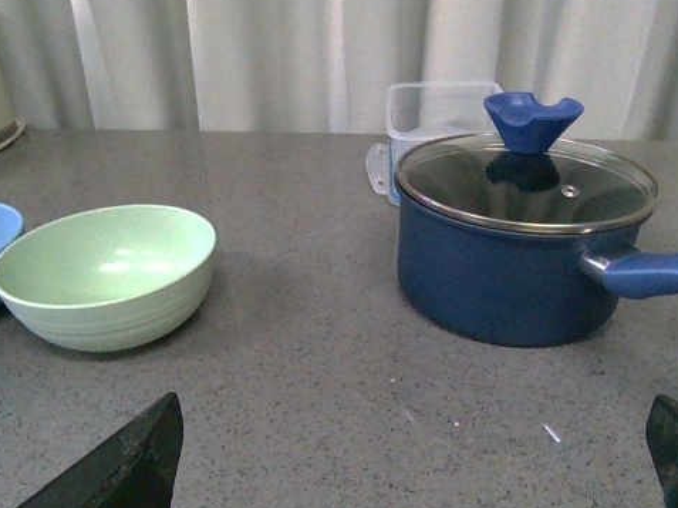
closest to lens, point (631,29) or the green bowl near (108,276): the green bowl near (108,276)
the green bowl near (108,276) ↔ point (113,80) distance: 452 mm
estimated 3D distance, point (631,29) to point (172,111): 608 mm
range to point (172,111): 819 mm
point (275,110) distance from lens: 798 mm
